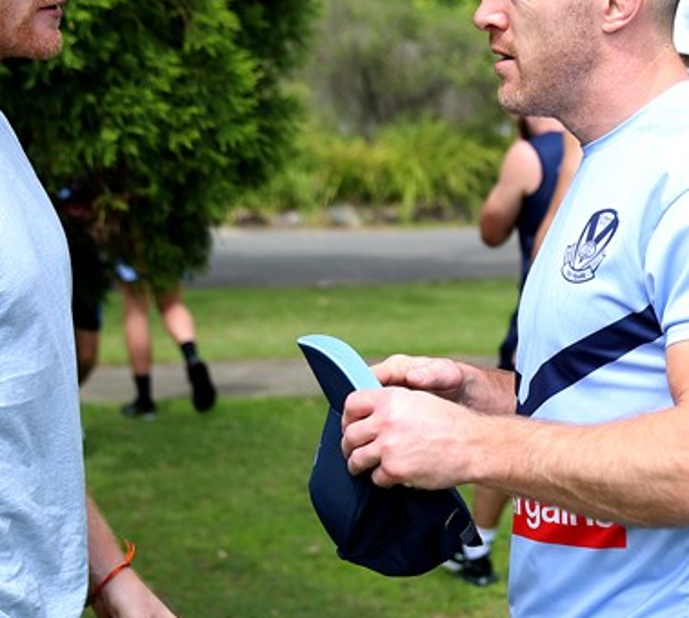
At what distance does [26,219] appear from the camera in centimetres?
248

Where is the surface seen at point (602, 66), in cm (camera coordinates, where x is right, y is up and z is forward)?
(37, 35, 249)

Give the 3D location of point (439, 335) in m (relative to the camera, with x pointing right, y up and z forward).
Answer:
(0.84, -0.23, 15.55)

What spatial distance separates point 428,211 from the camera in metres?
32.8

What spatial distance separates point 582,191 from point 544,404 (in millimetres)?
310

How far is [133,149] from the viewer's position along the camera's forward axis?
16.8 feet

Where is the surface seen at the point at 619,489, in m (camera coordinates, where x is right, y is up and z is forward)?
(0.34, -0.23, 2.19)

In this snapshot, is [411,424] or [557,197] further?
[557,197]

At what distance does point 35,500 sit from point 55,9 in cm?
72

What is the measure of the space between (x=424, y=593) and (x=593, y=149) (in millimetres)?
4771

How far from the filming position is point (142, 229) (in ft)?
18.6

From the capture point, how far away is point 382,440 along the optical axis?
2.28 m

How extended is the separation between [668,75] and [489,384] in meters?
0.61

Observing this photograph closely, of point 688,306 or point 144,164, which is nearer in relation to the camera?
point 688,306

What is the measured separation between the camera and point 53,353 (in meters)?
2.50

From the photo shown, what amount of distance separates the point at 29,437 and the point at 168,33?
308 cm

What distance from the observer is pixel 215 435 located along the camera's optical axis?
34.5 ft

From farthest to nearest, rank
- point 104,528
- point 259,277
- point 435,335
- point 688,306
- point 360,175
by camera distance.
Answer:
point 360,175 → point 259,277 → point 435,335 → point 104,528 → point 688,306

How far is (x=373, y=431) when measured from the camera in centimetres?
229

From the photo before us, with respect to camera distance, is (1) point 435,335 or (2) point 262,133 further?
(1) point 435,335

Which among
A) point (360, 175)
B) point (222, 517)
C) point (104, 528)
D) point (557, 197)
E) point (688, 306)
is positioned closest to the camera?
point (688, 306)

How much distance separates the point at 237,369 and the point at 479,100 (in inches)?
976

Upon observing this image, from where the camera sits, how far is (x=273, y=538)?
7.99 metres
